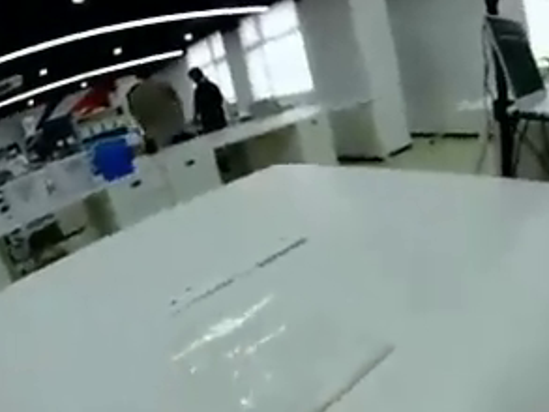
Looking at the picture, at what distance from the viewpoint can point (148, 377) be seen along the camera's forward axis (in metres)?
0.430

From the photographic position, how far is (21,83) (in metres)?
4.744

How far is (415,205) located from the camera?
772mm

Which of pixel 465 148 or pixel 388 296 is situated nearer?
pixel 388 296

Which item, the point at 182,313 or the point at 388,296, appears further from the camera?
the point at 182,313

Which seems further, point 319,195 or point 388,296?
point 319,195

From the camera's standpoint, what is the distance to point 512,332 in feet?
1.150

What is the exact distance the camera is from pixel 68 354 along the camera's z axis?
0.516 meters

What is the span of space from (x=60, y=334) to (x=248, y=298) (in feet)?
1.112

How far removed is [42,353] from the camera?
53.7 cm

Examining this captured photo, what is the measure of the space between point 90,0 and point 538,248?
516.9cm

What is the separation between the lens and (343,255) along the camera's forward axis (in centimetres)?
62.5

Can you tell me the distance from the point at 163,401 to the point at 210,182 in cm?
236.4

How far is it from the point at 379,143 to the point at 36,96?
4951 millimetres

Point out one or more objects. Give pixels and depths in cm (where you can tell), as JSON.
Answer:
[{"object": "broad white table", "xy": [310, 367], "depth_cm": 38.9}, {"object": "clear resealable bag", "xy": [261, 339]}]

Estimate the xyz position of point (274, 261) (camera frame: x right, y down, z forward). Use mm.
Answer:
(0, 93, 669)

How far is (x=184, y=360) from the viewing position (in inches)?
17.73

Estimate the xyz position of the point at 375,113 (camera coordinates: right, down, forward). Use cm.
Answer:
(115.4, -109.7, 444.8)
